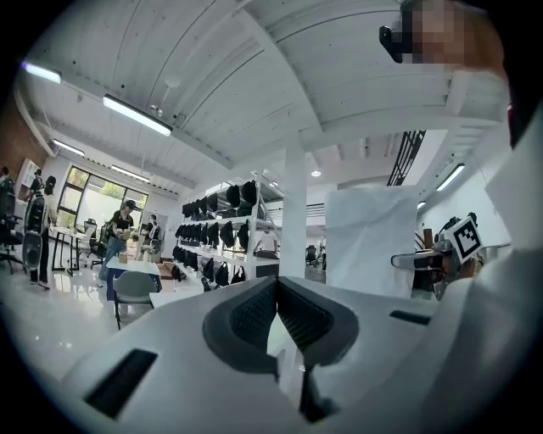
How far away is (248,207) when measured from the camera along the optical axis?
4.989 feet

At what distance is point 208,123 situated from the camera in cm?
163.2

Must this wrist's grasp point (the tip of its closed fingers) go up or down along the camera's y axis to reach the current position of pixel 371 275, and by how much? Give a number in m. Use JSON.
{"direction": "down", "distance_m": 0.083}

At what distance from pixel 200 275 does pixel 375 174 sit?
6864mm

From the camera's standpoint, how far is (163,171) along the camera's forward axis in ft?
9.212

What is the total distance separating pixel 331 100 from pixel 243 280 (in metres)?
2.192

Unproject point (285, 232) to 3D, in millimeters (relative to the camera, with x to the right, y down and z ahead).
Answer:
(137, 211, 1430)

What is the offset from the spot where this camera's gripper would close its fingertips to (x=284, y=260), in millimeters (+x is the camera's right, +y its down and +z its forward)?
(114, 455, 1233)

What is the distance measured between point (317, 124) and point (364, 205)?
166.8 centimetres

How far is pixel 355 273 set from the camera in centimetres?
24.6

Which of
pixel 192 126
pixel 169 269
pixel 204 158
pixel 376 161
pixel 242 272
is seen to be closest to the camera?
pixel 242 272

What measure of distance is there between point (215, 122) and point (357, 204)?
2.235m

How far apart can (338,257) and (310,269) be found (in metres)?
5.971

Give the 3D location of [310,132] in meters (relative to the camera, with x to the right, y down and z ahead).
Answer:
(0.548, -1.192, 1.651)

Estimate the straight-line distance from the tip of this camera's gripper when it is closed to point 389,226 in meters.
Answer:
0.258

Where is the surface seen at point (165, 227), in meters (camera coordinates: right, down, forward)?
(-3.828, 0.485, 3.773)

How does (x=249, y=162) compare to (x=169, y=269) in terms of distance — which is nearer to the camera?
(x=249, y=162)

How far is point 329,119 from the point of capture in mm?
1476

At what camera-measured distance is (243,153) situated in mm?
2327

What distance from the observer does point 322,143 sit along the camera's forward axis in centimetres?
162.2

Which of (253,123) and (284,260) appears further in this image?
(253,123)

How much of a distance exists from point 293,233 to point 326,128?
4.977ft

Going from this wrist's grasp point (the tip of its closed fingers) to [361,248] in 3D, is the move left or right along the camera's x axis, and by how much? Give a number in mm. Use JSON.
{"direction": "right", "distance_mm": 185}

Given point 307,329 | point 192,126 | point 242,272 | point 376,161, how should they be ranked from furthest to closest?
point 376,161 > point 192,126 > point 242,272 > point 307,329

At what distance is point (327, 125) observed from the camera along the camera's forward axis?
1.522m

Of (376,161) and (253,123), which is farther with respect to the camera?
(376,161)

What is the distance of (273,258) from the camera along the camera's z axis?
157.5 centimetres
